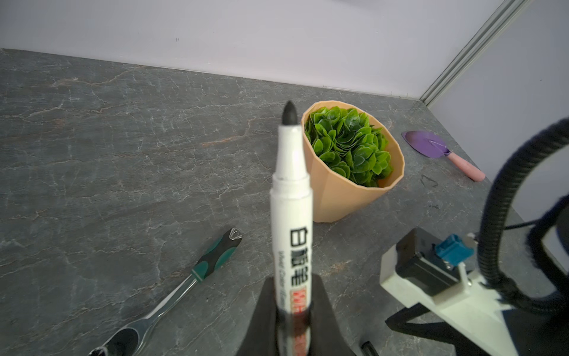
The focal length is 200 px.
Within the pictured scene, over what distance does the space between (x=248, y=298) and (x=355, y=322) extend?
135 millimetres

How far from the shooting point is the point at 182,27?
1.263 feet

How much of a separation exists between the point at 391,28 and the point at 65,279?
2.349ft

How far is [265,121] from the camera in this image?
0.401m

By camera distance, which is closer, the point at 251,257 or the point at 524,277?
the point at 251,257

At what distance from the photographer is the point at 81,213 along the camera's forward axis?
229mm

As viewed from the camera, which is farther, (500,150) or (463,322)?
(500,150)

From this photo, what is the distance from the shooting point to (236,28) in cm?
40.9

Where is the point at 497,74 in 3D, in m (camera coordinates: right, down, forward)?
(0.584, -0.264, 0.557)

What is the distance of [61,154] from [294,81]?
0.461 metres

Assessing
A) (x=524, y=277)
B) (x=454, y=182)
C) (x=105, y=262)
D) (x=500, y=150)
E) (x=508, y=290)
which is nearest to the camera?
(x=508, y=290)

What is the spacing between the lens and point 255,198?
301 mm

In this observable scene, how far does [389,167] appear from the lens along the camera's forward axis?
10.08 inches

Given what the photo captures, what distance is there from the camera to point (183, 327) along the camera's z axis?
0.659 feet

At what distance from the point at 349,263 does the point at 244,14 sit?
0.464m

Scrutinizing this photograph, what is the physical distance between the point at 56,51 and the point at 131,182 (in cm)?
30.6

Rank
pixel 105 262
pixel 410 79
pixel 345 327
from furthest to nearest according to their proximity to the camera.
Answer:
pixel 410 79 > pixel 345 327 > pixel 105 262

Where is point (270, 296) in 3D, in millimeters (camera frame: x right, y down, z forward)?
(-6, 41, 72)

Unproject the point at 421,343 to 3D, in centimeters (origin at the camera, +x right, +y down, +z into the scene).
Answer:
(17.1, 20.2, 25.7)

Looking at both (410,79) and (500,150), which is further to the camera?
(410,79)

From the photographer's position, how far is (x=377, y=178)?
262mm

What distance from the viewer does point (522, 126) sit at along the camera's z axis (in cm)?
50.9

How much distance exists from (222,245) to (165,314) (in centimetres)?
8.0
